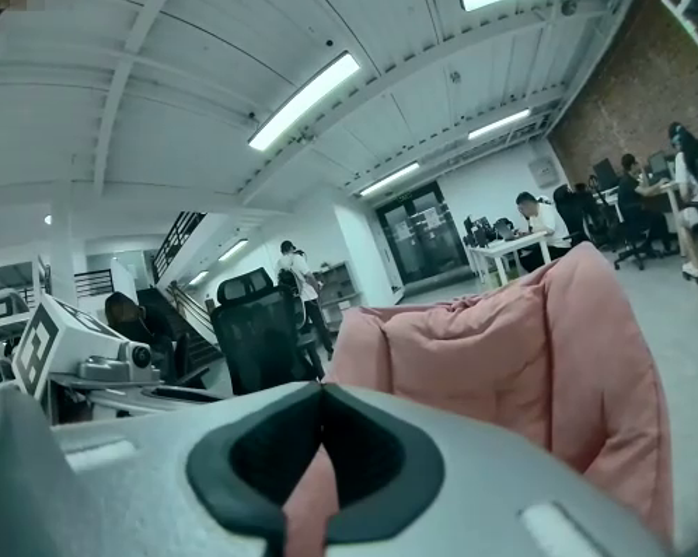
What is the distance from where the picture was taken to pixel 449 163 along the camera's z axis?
4.40m

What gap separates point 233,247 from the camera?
4401 mm

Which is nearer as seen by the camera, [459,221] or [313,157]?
[313,157]

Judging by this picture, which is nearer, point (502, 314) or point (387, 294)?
point (502, 314)

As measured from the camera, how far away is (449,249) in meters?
4.84

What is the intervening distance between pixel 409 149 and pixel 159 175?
4128 mm

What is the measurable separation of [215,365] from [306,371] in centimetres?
368.0

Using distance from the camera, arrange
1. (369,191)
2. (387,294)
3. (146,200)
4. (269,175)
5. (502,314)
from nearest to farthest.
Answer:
(502,314), (146,200), (269,175), (369,191), (387,294)

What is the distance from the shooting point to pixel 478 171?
4246 mm

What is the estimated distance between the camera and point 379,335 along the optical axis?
550 millimetres

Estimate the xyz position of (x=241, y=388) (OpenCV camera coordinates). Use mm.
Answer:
(-590, 625, 1010)

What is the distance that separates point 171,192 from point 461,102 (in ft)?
14.59

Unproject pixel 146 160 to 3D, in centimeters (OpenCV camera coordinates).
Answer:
(-215.0, -131.1, 149.2)

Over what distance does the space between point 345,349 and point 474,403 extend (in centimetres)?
32.6

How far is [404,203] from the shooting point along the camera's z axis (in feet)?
16.60

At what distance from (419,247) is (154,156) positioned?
17.177 feet

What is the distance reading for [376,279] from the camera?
4313mm

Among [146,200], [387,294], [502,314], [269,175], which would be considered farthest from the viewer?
[387,294]

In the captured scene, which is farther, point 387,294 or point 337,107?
point 387,294

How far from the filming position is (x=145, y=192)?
179.1 cm

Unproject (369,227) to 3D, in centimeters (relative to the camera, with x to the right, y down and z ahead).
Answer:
(47.3, -116.5, 474.5)

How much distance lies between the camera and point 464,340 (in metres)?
0.40

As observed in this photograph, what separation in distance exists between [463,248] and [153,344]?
5.50 meters
